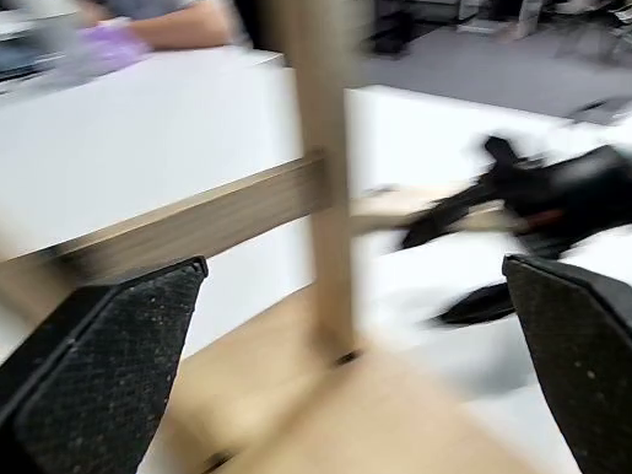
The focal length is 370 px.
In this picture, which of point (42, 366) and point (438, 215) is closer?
point (42, 366)

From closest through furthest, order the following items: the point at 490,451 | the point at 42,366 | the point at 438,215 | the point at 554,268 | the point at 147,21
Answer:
1. the point at 42,366
2. the point at 554,268
3. the point at 490,451
4. the point at 438,215
5. the point at 147,21

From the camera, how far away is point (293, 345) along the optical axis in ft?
0.739

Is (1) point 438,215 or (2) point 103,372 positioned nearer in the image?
(2) point 103,372

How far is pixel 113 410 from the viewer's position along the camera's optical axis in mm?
65

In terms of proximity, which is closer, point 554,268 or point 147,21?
point 554,268

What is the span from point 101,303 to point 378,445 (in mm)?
157

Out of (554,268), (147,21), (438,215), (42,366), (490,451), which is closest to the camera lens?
(42,366)

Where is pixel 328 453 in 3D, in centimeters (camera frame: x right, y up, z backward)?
(0.6, -10.3, -17.6)

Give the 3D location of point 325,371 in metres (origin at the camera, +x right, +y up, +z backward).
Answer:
(0.006, -0.076, -0.209)

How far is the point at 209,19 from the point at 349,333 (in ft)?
2.932

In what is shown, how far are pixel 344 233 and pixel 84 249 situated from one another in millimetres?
119

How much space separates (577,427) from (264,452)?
0.152 meters

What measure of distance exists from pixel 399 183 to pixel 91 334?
0.374 meters

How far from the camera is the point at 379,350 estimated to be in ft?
0.708

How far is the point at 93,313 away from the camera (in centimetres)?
6.3

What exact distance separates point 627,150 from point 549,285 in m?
0.215

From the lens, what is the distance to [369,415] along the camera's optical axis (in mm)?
187

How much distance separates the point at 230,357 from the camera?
223mm

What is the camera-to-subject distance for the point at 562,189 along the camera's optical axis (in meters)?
0.224

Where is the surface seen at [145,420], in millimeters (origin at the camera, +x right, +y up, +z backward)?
(-33, -35, -74)

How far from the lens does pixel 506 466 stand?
166 mm

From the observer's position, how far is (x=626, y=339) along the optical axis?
0.175 feet
